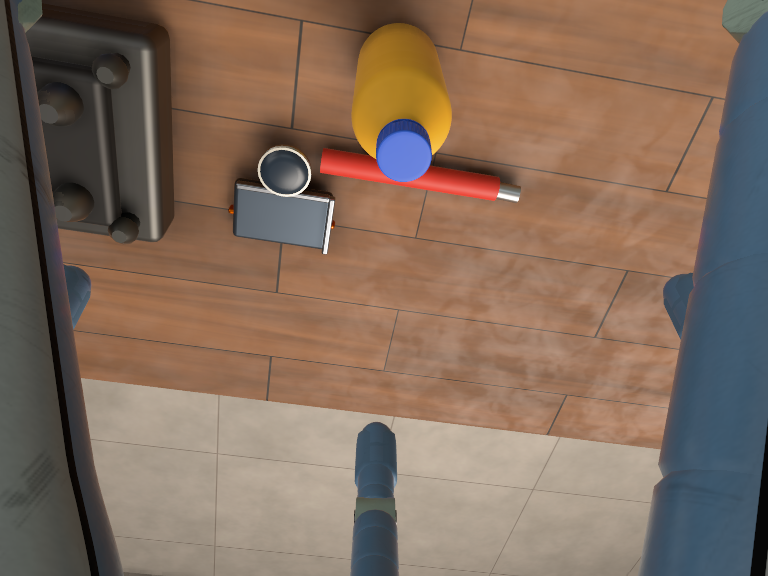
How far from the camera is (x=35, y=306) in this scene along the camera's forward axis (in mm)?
48

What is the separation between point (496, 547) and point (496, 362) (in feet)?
6.32

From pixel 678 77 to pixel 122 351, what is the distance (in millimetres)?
619

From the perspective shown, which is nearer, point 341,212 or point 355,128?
point 355,128

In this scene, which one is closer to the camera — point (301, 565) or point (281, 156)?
point (281, 156)

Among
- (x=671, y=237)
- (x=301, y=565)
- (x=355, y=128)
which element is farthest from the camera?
(x=301, y=565)

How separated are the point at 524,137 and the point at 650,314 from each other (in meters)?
0.26

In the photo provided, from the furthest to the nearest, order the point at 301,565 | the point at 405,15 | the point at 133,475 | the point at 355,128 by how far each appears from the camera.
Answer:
the point at 301,565, the point at 133,475, the point at 405,15, the point at 355,128

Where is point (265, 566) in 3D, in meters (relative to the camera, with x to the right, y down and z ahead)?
(-0.474, 1.115, 2.435)

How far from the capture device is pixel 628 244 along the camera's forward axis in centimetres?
60.2

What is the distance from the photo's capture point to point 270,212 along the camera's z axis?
561 mm

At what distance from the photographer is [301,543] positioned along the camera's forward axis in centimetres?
234.1

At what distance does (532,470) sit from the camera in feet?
6.85

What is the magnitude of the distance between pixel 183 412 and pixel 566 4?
69.09 inches

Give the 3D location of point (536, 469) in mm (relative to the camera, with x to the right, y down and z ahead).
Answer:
(522, 622, 2084)

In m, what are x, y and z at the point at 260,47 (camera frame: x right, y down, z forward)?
(-0.100, -0.195, 0.494)

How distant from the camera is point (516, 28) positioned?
485mm

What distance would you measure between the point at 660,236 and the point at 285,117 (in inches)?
14.80

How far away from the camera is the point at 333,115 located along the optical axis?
0.53 meters

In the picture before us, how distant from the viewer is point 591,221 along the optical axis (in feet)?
1.93

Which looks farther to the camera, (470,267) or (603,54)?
(470,267)

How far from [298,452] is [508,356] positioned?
149.0 cm

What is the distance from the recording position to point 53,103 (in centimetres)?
42.4
